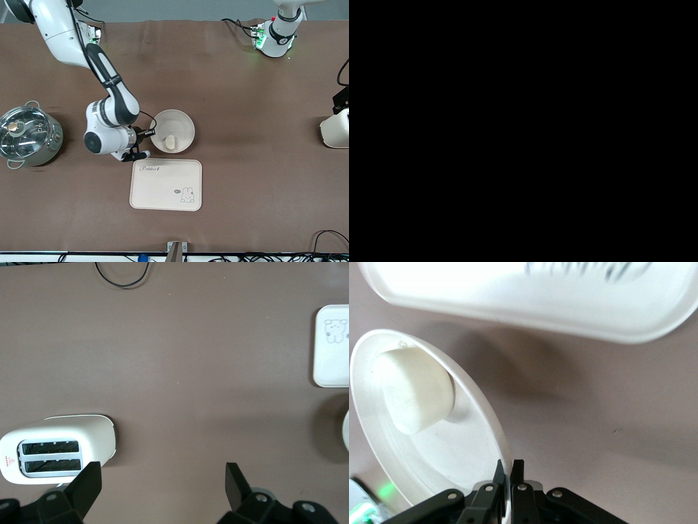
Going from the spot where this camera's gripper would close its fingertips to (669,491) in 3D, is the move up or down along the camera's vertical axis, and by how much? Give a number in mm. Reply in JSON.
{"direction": "down", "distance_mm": 26}

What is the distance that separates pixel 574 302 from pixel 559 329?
0.89 inches

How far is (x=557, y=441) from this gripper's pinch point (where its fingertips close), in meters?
0.072

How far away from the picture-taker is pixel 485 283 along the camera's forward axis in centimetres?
18.0

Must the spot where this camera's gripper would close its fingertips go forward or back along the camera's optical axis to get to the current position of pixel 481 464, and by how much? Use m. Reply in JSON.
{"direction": "forward", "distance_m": 0.037}

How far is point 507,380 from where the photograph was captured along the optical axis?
216mm

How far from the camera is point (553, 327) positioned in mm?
171

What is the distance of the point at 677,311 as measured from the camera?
0.425 ft

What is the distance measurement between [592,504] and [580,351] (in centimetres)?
11.2

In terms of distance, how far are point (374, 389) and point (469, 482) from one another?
0.136 metres

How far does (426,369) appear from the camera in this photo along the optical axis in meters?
0.173

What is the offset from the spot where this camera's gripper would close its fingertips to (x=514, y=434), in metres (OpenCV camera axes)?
(-0.002, -0.012, 0.082)

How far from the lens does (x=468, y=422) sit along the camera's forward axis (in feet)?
0.641

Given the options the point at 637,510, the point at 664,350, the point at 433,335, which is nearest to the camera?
the point at 664,350

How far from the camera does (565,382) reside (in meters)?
0.186

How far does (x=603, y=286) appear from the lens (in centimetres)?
14.2

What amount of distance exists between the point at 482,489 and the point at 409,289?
22.2 cm

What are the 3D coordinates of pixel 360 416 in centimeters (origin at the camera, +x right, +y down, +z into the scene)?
(-17.4, 2.4, 22.0)

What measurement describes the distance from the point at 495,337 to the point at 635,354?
0.397 ft

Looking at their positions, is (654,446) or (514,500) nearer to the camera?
(514,500)

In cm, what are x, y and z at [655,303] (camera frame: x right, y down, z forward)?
(8.3, -5.7, 13.3)

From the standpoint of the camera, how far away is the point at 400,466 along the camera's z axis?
23.9cm

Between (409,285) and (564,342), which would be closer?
(564,342)

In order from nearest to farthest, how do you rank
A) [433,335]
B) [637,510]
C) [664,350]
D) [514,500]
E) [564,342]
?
1. [514,500]
2. [664,350]
3. [564,342]
4. [637,510]
5. [433,335]

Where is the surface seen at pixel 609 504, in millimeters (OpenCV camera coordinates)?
(90, 118, 223)

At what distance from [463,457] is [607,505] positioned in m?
0.161
